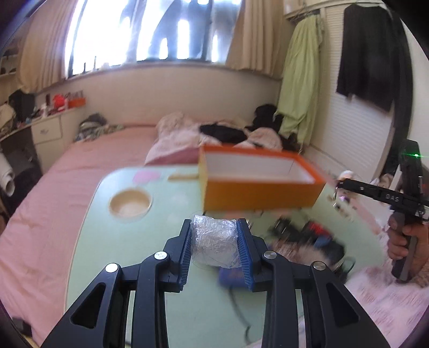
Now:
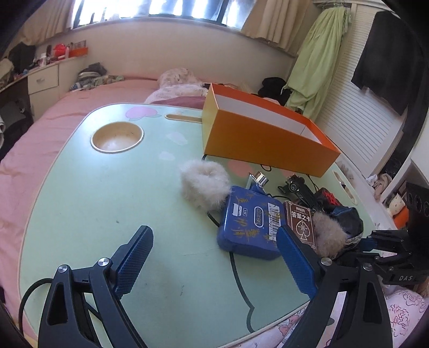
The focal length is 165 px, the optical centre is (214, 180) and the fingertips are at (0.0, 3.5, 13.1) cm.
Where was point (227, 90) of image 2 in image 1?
[217, 148]
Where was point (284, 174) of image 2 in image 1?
[275, 215]
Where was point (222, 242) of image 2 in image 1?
[222, 282]
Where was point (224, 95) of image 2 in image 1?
[214, 153]
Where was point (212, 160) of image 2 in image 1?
[210, 215]
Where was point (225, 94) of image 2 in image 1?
[215, 152]
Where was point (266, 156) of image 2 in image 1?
[257, 203]
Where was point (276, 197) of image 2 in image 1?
[266, 238]
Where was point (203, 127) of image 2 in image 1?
[200, 184]
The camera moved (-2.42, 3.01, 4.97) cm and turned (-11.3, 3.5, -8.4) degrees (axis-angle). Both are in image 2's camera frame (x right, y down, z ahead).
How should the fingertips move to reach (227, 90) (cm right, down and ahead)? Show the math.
Same point in image 1: (217, 148)
Lens distortion: too large to triangulate
Depth by eye ≈ 27.2 cm
Right of the camera ≈ 2.4 cm
Down from the camera ≈ -16.9 cm
From the fingertips = (right, down, depth) - fingertips = (2.4, -16.9, 27.2) - (0.0, 3.5, 13.1) = (2.4, -20.4, 14.1) cm
Between the fingers? no
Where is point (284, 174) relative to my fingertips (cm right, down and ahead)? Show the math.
Same point in image 1: (275, 215)
Lens distortion: small
Corrected for the turn = (275, 215) rotated by (11.3, -3.5, 8.4) degrees = (259, 189)
Shift in x = 259 - 284 = -25 px
Pixels from centre = 259 - 214 = 45 px
Depth = (focal length * move right - pixels from centre * move ahead) / shift = (165 * (-2.42) - 45 * 4.97) / (-25) = (-399.3 - 223.65) / (-25) = -622.95 / (-25) = 24.9 cm
Right of the camera ≈ 11.4 cm
Down from the camera ≈ -1.0 cm
From the fingertips = (right, down, depth) - fingertips = (11.4, -1.0, 24.9) - (0.0, 3.5, 13.1) = (11.4, -4.5, 11.8) cm
Between the fingers? no
